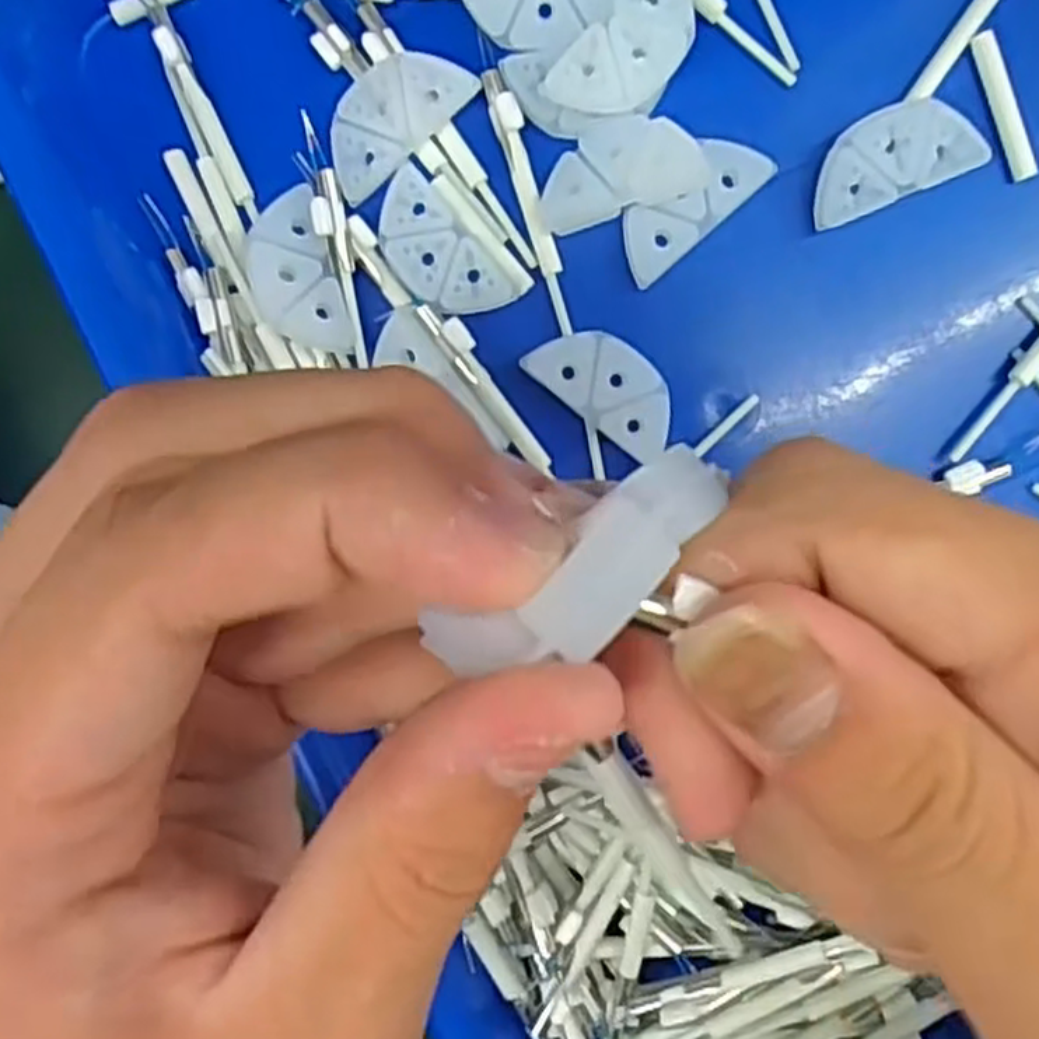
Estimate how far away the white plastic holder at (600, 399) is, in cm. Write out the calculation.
Edge pixels: (541, 345), (663, 451)
Physical span ~ 3.8 cm
Span in pixels = sqrt((663 - 541)**2 + (451 - 345)**2) = 162 px
Focal length ~ 1000 px
Depth = focal length * physical span / span in pixels = 1000 * 3.8 / 162 = 23.5 cm
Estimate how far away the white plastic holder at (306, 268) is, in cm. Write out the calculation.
Edge pixels: (289, 189), (338, 355)
Physical span ~ 4.0 cm
Span in pixels = sqrt((338 - 289)**2 + (355 - 189)**2) = 173 px
Depth = focal length * physical span / span in pixels = 1000 * 4.0 / 173 = 23.1 cm
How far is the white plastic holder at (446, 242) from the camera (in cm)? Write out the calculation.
Edge pixels: (390, 182), (517, 300)
Physical span ~ 4.0 cm
Span in pixels = sqrt((517 - 390)**2 + (300 - 182)**2) = 173 px
Depth = focal length * physical span / span in pixels = 1000 * 4.0 / 173 = 23.1 cm
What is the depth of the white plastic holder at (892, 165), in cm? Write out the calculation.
Edge pixels: (813, 220), (989, 145)
Physical span ~ 4.4 cm
Span in pixels = sqrt((989 - 813)**2 + (220 - 145)**2) = 191 px
Depth = focal length * physical span / span in pixels = 1000 * 4.4 / 191 = 23.0 cm
